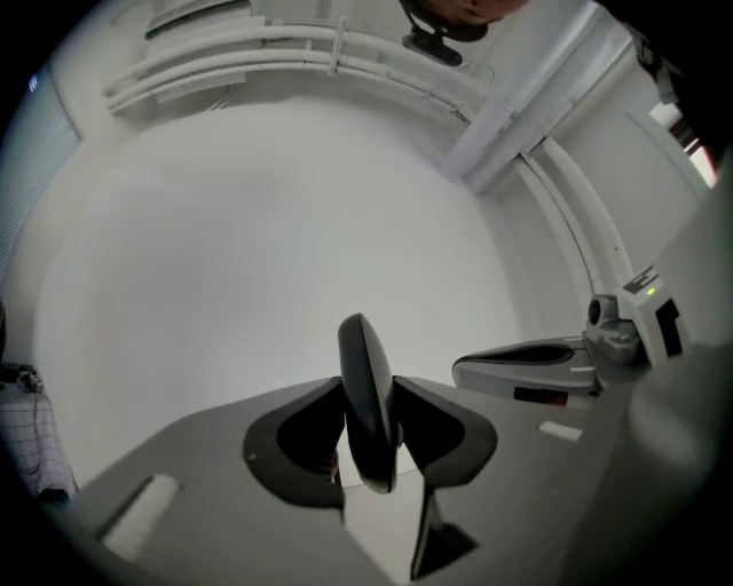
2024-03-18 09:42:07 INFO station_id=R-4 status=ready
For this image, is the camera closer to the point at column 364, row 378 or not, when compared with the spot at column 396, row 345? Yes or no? Yes.
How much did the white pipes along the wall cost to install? The photo can't show what the pipes cost.
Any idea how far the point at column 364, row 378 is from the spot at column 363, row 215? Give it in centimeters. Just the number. 59.6
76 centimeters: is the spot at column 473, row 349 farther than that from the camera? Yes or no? No.
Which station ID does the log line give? The log line gives the station ID as R-4.
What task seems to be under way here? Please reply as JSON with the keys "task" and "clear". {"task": "no particular task can be made out; the gripper is in front of a bare white surface", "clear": false}
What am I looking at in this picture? It's a fisheye view of a plain white surface in a room with white pipes along the edges, with grey and black gripper parts in the foreground.
